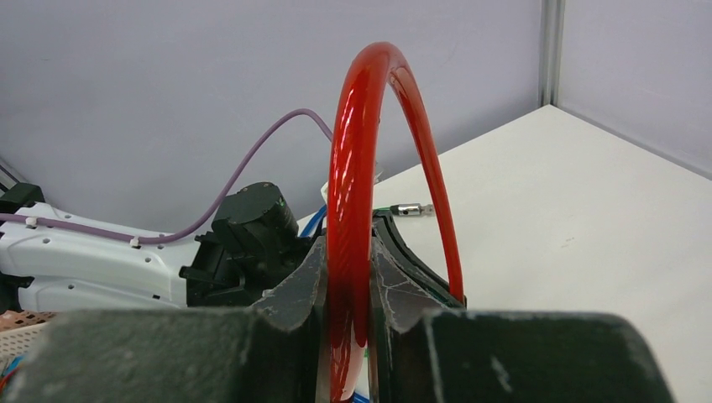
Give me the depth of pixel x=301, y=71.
0.641 metres
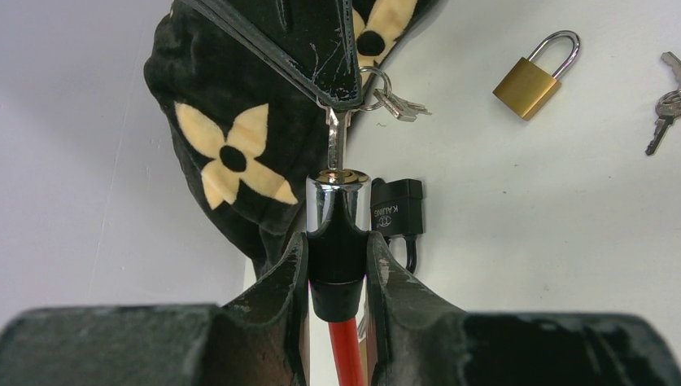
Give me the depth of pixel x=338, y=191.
0.124 metres
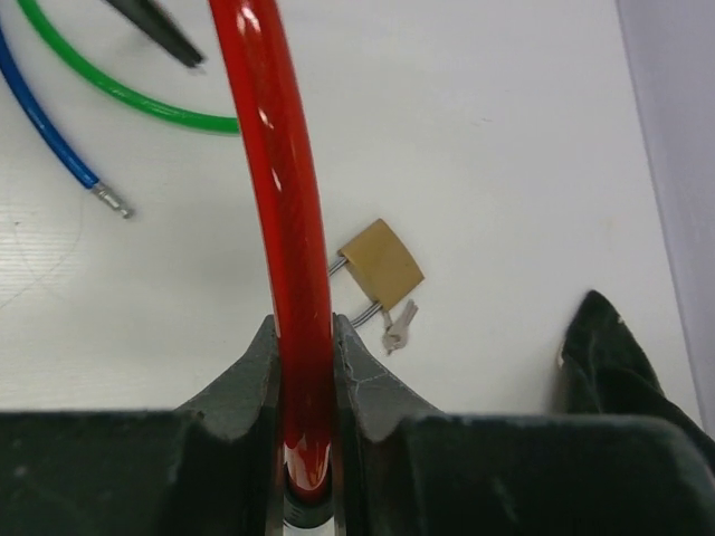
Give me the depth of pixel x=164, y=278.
0.351 metres
